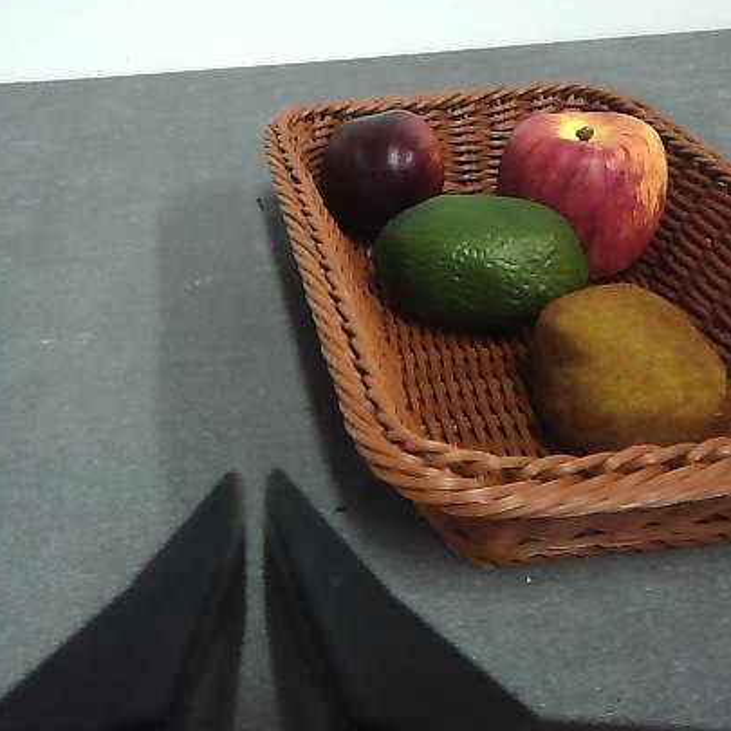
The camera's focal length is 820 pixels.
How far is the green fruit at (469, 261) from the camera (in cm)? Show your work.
Physical size ≈ 8.3 cm
Endpoints: (374, 261), (585, 261)
Size in the image = 585 − 374 = 211 px
Distance = focal length × physical size / size in the image = 820 × 8.3 / 211 = 32.3 cm
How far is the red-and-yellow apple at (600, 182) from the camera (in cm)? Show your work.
Physical size ≈ 7.3 cm
Endpoints: (528, 117), (654, 231)
Size in the image = √((654 − 528)² + (231 − 117)²) = 170 px
Distance = focal length × physical size / size in the image = 820 × 7.3 / 170 = 35.2 cm
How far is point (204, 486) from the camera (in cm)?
29.0
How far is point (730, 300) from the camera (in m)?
0.326
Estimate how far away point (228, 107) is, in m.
0.631
